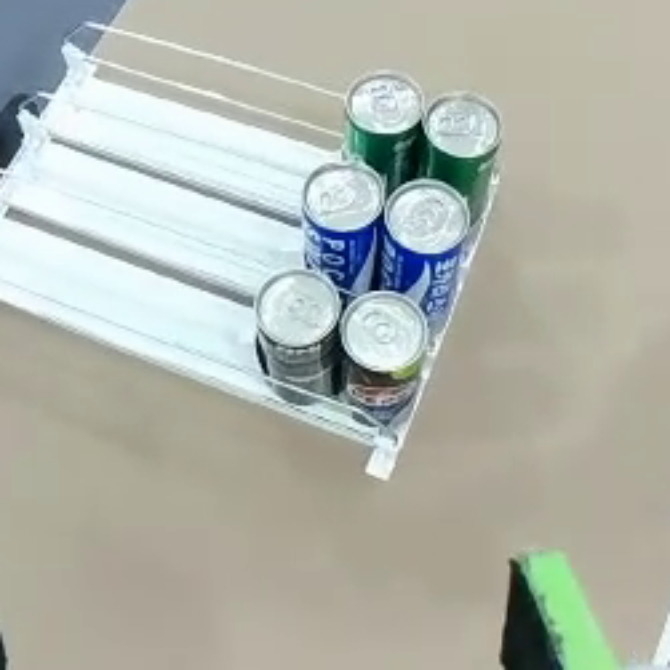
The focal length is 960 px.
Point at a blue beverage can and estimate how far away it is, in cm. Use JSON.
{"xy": [343, 190], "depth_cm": 58.6}
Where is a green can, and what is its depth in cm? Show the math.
Pixel: (385, 102)
Edge pixels: (345, 132), (420, 132)
Size in pixels = 420 - 345 = 75 px
Actual size ≈ 4.8 cm
Depth = focal length × actual size / size in pixels = 960 × 4.8 / 75 = 61.4 cm
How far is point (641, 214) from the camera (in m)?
0.72
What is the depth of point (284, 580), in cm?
62.1
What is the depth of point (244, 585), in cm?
62.2
